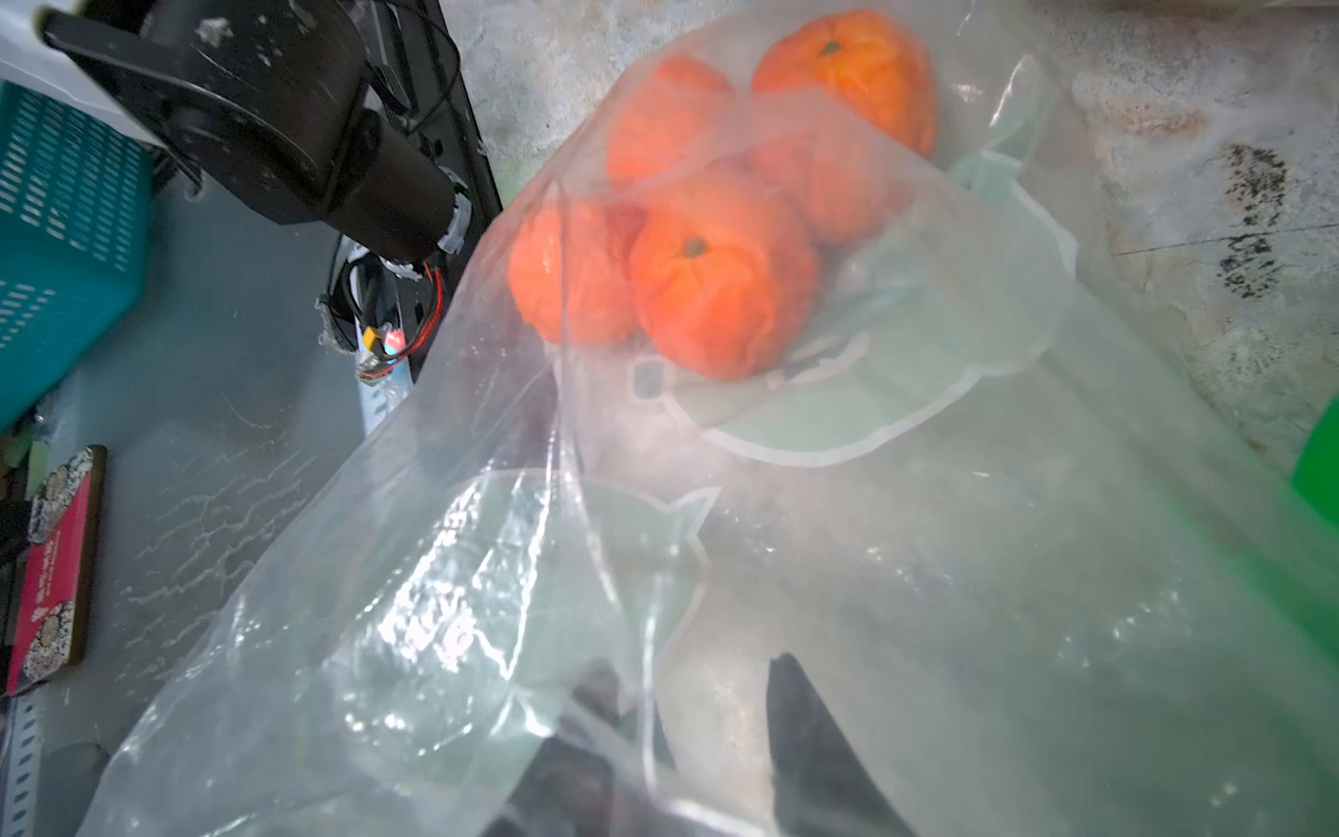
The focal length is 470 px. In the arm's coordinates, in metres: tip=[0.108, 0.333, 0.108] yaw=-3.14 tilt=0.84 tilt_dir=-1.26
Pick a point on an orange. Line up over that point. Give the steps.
Orange: at (722, 251)
Spot straight below the gripper: (766, 635)
Error right in the picture ~ -0.002 m
Error up in the picture ~ 0.127 m
Picture right, in the arm's axes = (cos(yaw), sin(yaw)) = (cos(-3.14), sin(-3.14)) = (-1.000, -0.002)
Picture up, in the arm's axes = (-sin(yaw), cos(yaw)) = (0.002, -1.000)
Move = error right * picture right + error up * picture up = -0.002 * (-1.000, -0.002) + 0.127 * (0.002, -1.000) = (0.002, -0.127) m
New position = tip + move = (0.108, 0.333) + (0.002, -0.127) = (0.110, 0.206) m
Distance to move = sqrt(0.002**2 + (-0.127)**2) = 0.127 m
Lined up before moving (within 0.02 m)? 0.127 >= 0.02, so no
